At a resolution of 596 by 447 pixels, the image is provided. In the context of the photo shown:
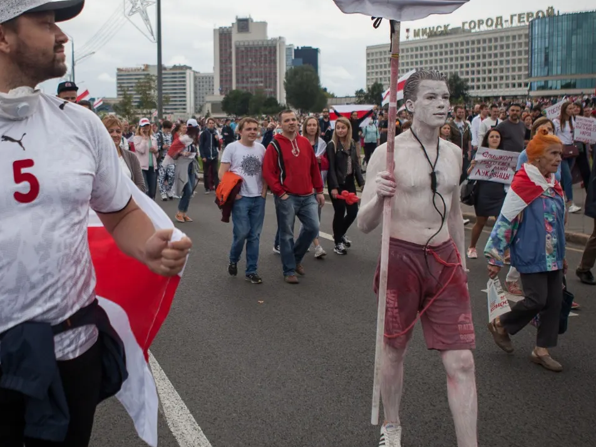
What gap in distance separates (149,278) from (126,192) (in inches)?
23.5

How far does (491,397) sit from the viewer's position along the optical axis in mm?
4409

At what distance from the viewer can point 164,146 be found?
18090 millimetres

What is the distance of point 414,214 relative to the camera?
11.8ft

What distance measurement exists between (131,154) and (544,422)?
5.24 meters

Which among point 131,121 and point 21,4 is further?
point 131,121

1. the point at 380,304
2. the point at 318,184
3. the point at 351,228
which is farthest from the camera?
the point at 351,228

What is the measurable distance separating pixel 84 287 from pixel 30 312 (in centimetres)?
22

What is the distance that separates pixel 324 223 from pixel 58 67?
32.6 feet

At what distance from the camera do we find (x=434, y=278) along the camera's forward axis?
355 cm

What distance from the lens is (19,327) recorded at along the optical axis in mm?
1736

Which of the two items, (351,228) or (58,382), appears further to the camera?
(351,228)

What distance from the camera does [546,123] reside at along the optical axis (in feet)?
20.1

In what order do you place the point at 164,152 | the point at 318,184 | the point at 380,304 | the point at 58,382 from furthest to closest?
the point at 164,152 > the point at 318,184 > the point at 380,304 > the point at 58,382

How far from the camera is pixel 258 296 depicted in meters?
6.79

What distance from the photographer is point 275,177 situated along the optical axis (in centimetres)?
752

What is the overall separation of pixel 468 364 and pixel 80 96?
1761cm

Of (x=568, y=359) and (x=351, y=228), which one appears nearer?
(x=568, y=359)

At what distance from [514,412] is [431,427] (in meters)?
0.62

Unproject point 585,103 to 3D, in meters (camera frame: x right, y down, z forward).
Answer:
(15.14, -6.43, 34.34)

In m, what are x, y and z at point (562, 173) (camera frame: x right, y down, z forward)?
(3.10, -0.60, 7.68)

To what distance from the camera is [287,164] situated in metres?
7.56

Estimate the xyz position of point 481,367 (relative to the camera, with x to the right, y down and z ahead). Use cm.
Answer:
(137, 108, 495)
